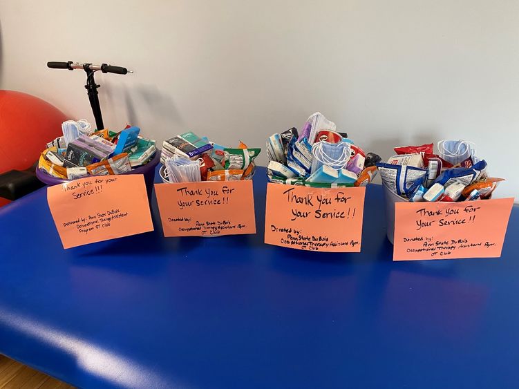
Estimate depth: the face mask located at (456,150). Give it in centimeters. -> I'd say 143.9 cm.
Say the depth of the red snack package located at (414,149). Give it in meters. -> I'd say 1.477 m.
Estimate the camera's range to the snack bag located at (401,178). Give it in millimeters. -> 1312 mm from the camera.
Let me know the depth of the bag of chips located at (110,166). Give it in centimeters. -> Looks like 145.5 cm.
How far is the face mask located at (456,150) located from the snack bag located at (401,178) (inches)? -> ~9.8 in
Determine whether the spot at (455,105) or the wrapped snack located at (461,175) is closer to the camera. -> That would be the wrapped snack located at (461,175).
